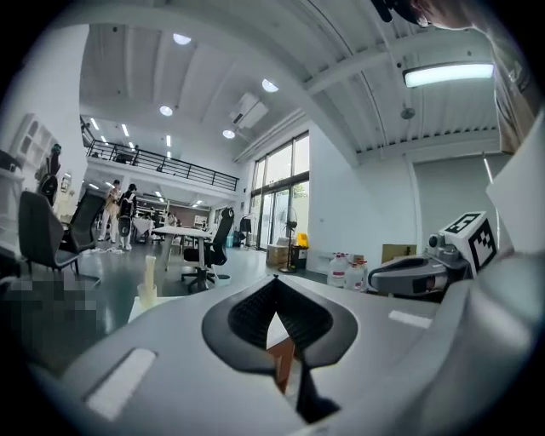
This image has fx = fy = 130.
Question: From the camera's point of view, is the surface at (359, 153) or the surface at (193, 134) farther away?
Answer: the surface at (193, 134)

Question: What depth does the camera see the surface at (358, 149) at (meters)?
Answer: ~2.29 m

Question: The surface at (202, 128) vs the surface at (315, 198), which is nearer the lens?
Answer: the surface at (315, 198)

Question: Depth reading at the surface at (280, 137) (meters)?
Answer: ~4.54 m

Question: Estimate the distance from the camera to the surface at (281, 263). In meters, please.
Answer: ~3.05 m

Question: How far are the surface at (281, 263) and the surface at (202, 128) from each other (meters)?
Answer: ~6.71 m

